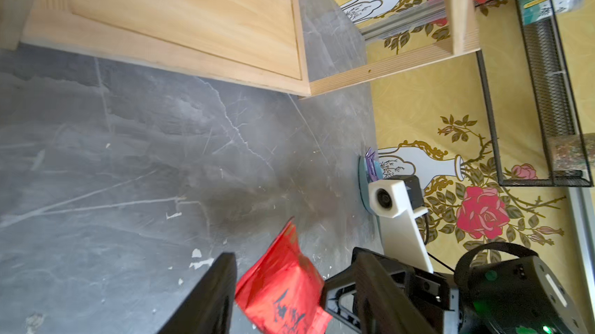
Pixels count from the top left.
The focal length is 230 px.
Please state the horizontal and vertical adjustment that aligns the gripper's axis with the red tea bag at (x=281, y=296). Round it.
0.01 m to the left, 0.07 m down.
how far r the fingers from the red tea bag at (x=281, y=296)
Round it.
Approximately 0.08 m.
